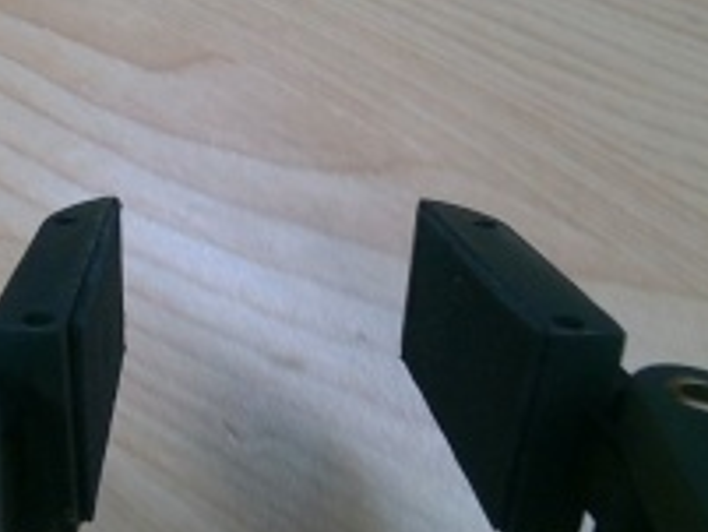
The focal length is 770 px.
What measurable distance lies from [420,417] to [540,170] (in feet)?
0.199

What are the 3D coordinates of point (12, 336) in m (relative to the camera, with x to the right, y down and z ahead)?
(-0.032, 0.007, 0.068)

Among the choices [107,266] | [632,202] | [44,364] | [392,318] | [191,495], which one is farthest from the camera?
[632,202]

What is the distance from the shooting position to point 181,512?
123mm

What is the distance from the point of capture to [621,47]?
18.8cm

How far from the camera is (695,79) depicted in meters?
0.185

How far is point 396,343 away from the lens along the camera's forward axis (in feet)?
0.469

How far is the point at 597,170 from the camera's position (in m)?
0.169

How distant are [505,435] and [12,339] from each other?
50mm

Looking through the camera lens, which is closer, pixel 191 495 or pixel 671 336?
pixel 191 495

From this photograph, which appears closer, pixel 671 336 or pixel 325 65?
pixel 671 336

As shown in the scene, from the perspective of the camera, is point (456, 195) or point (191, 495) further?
point (456, 195)

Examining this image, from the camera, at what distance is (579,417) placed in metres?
0.079

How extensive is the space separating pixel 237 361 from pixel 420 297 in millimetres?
47

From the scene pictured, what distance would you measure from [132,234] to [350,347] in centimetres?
4.8

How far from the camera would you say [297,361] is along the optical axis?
0.455 feet

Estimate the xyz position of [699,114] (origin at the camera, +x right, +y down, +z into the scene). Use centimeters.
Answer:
(7.3, -3.3, 18.0)

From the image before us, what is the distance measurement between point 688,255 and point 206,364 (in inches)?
3.73

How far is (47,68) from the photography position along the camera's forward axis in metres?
0.164

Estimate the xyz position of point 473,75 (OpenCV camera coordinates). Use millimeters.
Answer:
(26, -43, 178)

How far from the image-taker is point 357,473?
130 millimetres

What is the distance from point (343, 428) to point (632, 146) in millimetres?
89

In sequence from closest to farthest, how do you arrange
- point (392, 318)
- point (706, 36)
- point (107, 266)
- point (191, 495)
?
point (107, 266) → point (191, 495) → point (392, 318) → point (706, 36)
